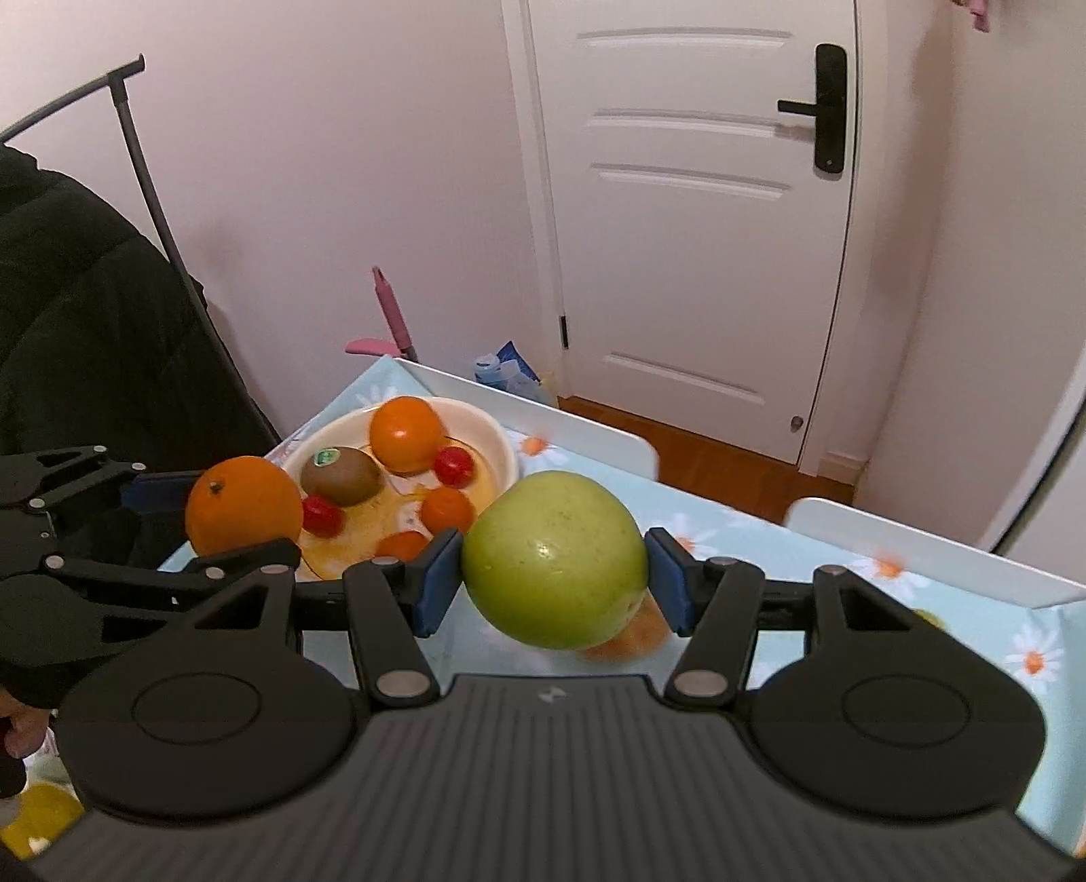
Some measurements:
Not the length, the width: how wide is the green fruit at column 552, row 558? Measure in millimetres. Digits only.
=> 47
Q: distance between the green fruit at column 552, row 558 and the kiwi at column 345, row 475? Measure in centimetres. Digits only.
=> 29.0
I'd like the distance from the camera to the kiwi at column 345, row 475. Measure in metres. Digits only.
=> 0.360
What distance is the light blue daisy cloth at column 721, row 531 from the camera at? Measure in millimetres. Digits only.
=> 326
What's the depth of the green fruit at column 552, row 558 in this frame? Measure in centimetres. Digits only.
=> 11.5
